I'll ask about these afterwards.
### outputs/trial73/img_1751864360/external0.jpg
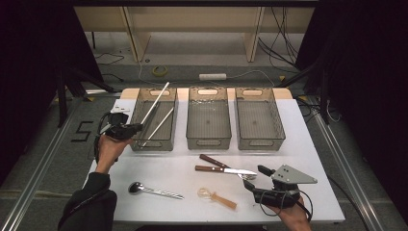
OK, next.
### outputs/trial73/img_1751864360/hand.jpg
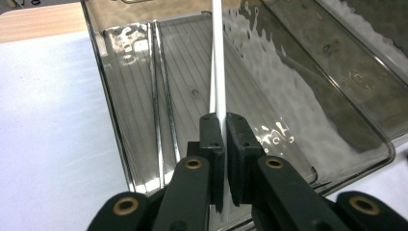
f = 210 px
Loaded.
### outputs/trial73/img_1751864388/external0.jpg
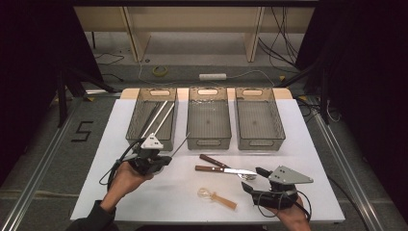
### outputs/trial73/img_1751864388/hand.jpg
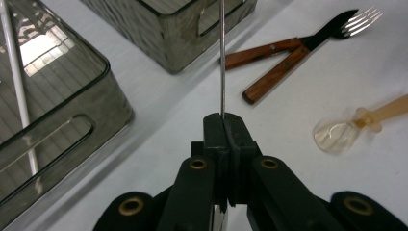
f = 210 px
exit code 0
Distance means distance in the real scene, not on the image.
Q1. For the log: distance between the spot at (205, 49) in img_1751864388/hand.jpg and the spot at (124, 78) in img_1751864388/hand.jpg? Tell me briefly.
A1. ~94mm

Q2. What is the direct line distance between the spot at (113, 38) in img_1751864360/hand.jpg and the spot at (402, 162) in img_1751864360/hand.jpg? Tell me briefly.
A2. approx 346mm

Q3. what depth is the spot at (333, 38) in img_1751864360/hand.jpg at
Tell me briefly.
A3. I'd say 198mm.

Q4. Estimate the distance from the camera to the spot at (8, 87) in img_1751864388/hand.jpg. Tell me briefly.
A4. About 210mm.

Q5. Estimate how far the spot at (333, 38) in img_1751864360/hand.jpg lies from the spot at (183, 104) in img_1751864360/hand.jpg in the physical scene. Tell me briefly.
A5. Straight line: 159mm.

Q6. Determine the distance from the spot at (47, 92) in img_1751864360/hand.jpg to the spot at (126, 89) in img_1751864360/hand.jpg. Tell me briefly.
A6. My estimate is 77mm.

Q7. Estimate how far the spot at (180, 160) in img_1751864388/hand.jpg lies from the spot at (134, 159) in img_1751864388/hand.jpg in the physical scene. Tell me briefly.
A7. Estimated: 41mm.

